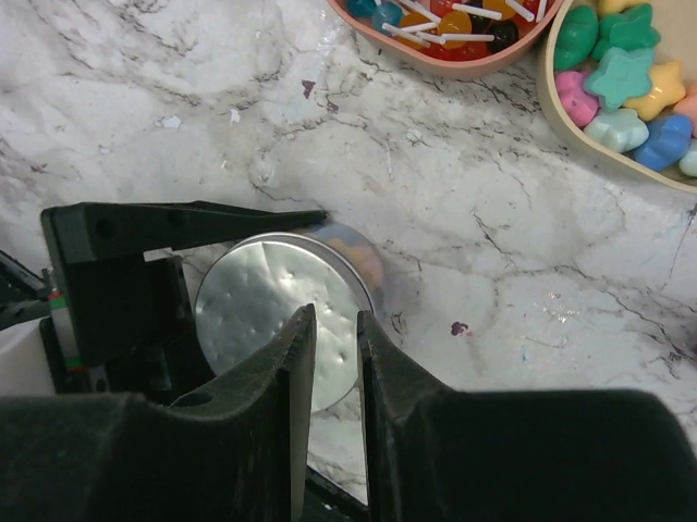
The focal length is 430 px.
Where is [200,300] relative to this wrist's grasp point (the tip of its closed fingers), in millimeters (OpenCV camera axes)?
(-62, -3, 44)

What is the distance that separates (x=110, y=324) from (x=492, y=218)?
18.0cm

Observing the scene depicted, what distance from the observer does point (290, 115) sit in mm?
231

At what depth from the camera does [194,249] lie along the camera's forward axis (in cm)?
26.8

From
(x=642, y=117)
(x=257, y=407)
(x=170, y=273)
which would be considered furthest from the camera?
(x=170, y=273)

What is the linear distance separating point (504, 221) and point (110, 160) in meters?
0.240

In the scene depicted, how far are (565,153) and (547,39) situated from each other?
6.1 centimetres

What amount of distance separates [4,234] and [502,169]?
343 mm

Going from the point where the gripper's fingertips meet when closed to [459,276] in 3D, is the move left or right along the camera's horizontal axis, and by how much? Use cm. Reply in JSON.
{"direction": "right", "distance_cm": 6.3}

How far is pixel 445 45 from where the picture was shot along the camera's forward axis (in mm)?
183

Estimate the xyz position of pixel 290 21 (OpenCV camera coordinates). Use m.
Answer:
(-0.032, -0.126, 0.218)

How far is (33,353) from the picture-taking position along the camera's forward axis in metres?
0.149

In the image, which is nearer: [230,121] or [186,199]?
[230,121]

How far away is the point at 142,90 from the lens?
0.250 m

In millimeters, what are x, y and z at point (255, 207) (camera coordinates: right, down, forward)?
(-56, -33, 249)

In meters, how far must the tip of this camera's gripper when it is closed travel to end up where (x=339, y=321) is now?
0.029

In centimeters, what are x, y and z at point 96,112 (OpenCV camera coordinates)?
(-15.9, -9.4, 26.2)

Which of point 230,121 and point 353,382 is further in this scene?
point 230,121

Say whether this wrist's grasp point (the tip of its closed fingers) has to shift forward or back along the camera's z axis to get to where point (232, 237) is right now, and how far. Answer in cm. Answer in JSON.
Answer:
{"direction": "forward", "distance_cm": 5.2}

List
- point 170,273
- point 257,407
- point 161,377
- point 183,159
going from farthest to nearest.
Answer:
1. point 183,159
2. point 170,273
3. point 161,377
4. point 257,407

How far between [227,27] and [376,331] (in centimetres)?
19.7

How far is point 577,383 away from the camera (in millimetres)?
224

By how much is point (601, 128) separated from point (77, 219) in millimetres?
205

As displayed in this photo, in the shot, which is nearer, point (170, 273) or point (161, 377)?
point (161, 377)

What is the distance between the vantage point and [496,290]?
22.4cm

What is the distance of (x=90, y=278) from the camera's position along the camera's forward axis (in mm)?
163

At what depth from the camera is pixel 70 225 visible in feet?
0.490
